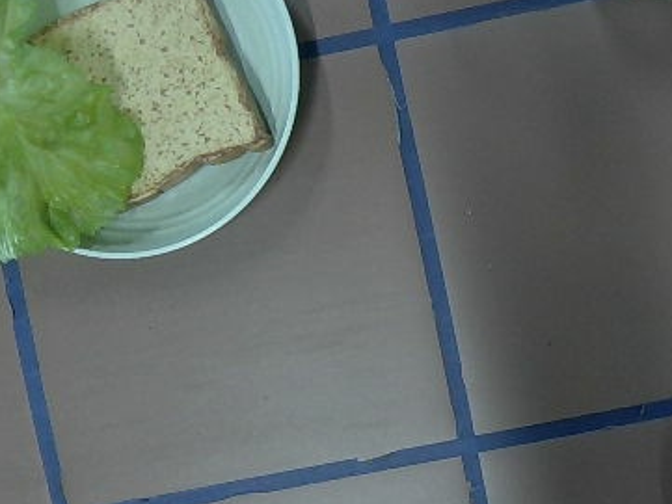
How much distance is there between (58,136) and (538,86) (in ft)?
0.87

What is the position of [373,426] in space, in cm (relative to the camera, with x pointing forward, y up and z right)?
(50.2, -10.1, 2.2)

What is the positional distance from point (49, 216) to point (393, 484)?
0.802 feet

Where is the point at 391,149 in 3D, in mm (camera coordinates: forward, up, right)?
(495, 59, 32)

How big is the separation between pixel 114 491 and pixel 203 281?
0.445 feet

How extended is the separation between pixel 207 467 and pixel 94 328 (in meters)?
0.11

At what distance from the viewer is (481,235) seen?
48.8cm

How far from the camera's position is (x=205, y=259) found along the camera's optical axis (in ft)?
1.69

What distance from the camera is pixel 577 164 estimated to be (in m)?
0.48

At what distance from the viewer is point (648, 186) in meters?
0.47

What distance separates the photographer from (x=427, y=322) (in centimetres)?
49.5

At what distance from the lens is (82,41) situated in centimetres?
49.7

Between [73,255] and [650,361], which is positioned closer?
[650,361]

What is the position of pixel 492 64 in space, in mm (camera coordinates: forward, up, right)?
(484, 107, 89)

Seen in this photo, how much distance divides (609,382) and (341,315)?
15.8cm

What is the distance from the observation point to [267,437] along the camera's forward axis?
51.2 cm

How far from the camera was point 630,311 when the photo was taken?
1.561 ft

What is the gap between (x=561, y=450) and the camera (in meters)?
0.48

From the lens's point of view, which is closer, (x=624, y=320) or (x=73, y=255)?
(x=624, y=320)
